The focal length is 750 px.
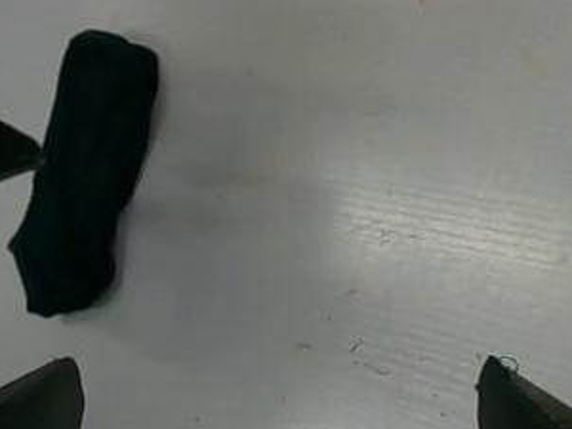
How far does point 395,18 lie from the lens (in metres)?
0.394

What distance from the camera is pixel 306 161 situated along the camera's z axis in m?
0.406

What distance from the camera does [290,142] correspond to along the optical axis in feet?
1.359

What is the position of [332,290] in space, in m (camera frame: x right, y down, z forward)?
(0.024, 0.039, 0.381)

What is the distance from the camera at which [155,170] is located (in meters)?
0.466

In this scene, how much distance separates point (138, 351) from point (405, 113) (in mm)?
209

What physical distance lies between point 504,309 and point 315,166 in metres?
0.128

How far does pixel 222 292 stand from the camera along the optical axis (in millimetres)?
419

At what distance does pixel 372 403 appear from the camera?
356mm

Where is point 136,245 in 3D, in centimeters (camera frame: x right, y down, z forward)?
(-9.2, 1.9, 46.2)

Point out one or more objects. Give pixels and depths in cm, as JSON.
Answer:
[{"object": "sock", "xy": [82, 174], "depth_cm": 48.6}]

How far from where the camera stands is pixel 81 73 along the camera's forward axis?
0.499 meters

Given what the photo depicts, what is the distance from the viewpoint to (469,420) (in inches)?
12.93

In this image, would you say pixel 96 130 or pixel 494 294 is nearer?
pixel 494 294

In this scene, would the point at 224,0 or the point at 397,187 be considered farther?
the point at 224,0

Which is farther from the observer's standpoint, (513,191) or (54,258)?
(54,258)

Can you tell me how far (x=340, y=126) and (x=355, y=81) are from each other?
0.025m
